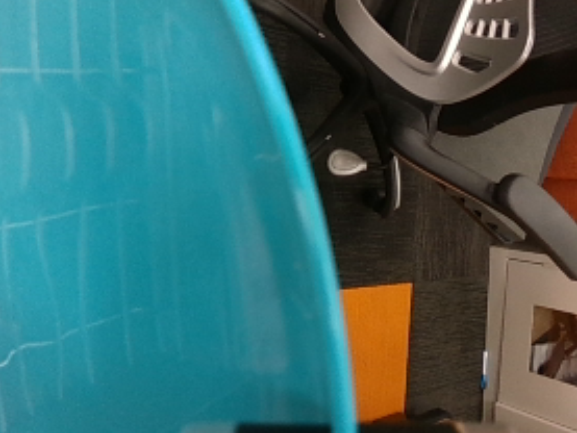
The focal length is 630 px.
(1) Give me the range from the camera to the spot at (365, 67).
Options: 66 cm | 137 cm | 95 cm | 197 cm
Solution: 95 cm
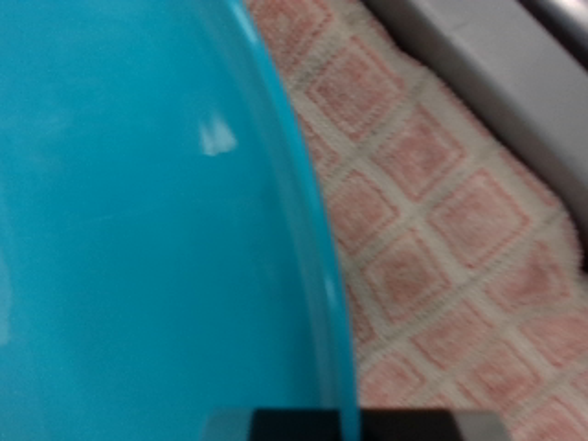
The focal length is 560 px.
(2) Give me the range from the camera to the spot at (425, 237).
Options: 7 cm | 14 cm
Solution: 14 cm
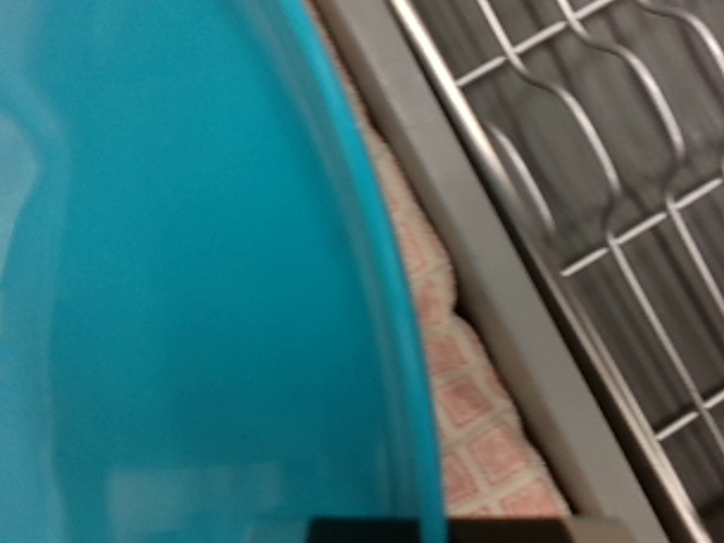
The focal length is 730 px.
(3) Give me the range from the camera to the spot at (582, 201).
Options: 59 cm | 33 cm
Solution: 33 cm
